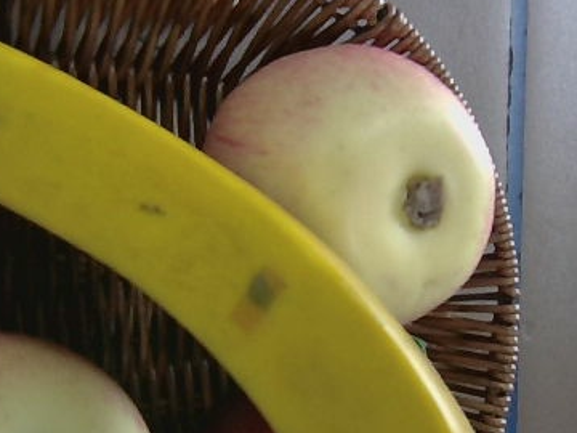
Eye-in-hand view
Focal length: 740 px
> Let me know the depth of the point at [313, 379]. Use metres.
0.124
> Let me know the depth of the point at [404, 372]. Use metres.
0.121
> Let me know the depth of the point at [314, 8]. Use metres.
0.224
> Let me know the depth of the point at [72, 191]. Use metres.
0.136
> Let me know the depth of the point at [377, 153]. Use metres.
0.178
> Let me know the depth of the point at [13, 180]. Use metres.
0.139
